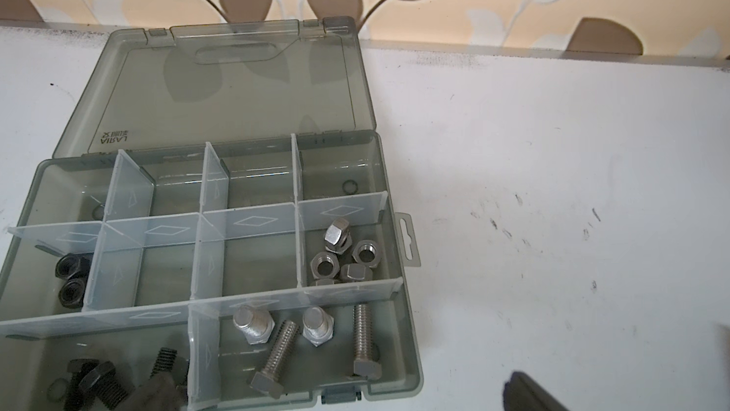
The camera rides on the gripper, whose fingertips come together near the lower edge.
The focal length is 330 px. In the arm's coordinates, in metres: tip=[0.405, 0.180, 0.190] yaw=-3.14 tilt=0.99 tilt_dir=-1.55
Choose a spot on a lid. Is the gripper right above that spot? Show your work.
Lid: at (249, 80)
Where the gripper would land: (341, 406)
Offset right in the picture ~ -0.111 m
Offset up in the picture ~ 0.313 m
Picture right, in the arm's axes = (cos(yaw), sin(yaw)) = (cos(-3.14), sin(-3.14)) = (-1.000, -0.002)
Picture up, in the arm's axes = (-sin(yaw), cos(yaw)) = (0.002, -1.000)
Move = offset right * picture right + offset up * picture up = -0.111 * (-1.000, -0.002) + 0.313 * (0.002, -1.000) = (0.112, -0.313) m
Goal = tip + move = (0.405, 0.180) + (0.112, -0.313) = (0.517, -0.133) m
Length of the move = sqrt(0.112**2 + (-0.313)**2) = 0.332 m
Lined up (within 0.02 m)? 0.332 >= 0.02, so no
